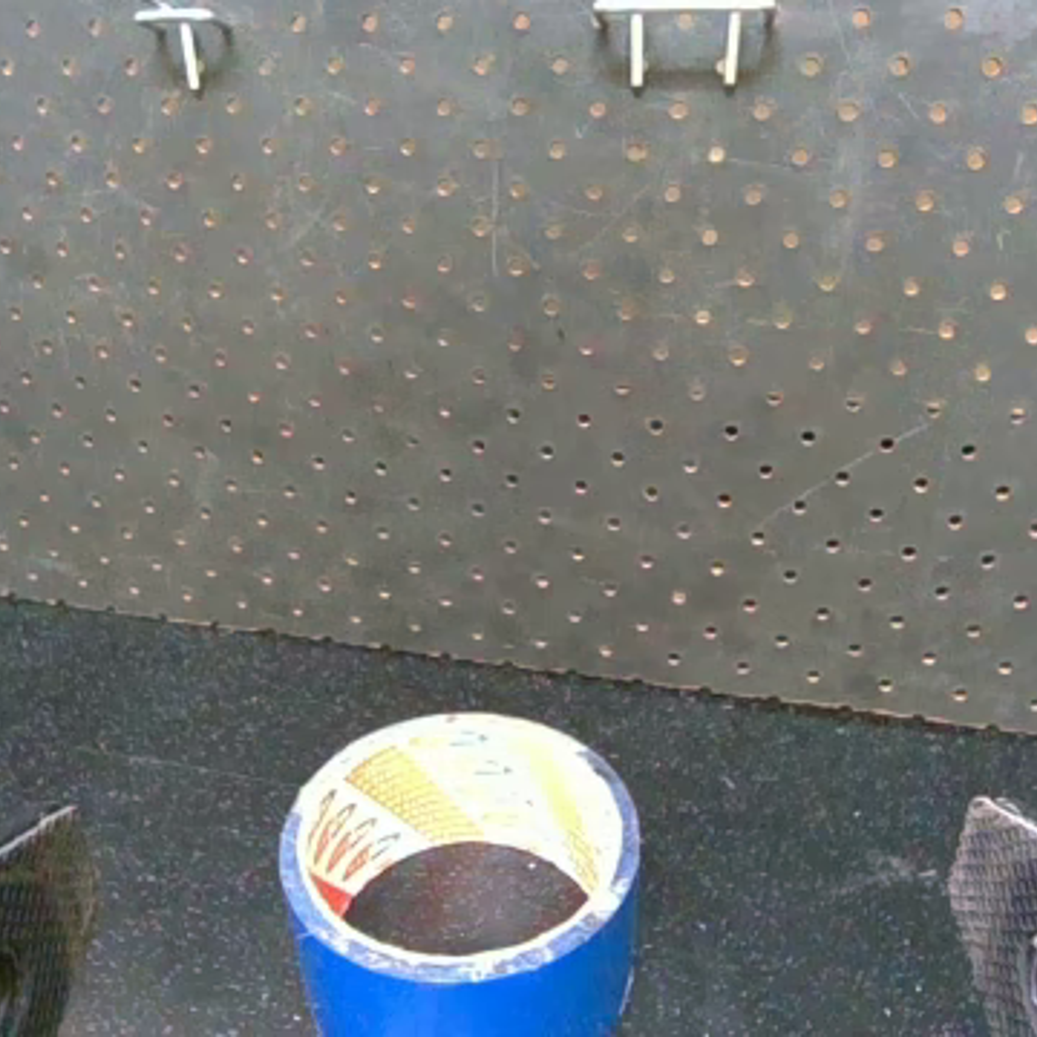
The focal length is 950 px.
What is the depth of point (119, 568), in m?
0.41
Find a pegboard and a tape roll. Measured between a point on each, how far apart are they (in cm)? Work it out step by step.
Pegboard: pixel (865, 384), depth ~ 31.3 cm
Tape roll: pixel (462, 779), depth ~ 27.7 cm
Offset in the image plane ~ 17.9 cm
Depth offset = 31.3 - 27.7 = 3.6 cm
Total distance = sqrt(offset in the image plane**2 + depth offset**2) = sqrt(17.9**2 + 3.6**2) = 18.3 cm
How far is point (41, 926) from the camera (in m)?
0.09
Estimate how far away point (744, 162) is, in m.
0.30
